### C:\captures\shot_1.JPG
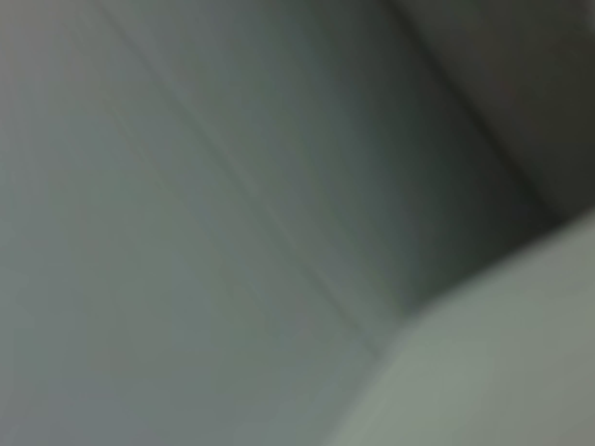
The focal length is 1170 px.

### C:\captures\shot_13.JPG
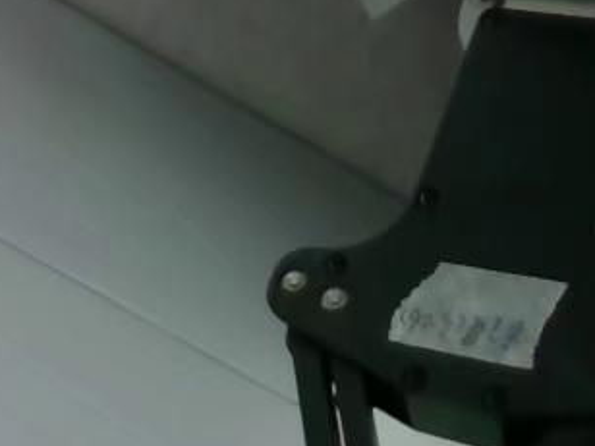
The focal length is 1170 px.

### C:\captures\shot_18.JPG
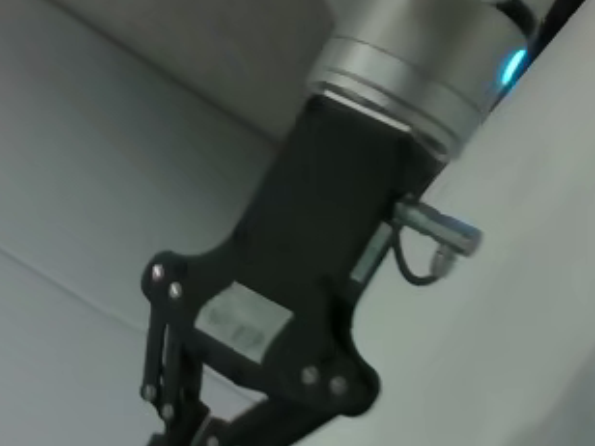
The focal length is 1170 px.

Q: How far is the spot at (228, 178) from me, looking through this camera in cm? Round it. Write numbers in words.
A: One hundred five centimetres
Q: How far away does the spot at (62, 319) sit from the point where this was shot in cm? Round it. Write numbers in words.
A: Eighty-one centimetres
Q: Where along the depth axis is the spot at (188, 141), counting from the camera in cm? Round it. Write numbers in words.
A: One hundred five centimetres
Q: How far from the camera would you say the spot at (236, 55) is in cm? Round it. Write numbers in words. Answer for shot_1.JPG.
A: Ninety-seven centimetres
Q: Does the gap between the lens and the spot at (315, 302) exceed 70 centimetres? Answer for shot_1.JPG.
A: Yep
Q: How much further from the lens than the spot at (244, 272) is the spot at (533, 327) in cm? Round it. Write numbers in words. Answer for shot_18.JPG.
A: Seventeen centimetres
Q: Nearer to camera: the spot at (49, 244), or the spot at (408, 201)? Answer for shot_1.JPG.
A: The spot at (49, 244)
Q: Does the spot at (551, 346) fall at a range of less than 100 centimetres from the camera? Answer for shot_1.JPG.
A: Yep
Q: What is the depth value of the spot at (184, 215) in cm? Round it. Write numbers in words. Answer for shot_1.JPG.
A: Eighty-five centimetres
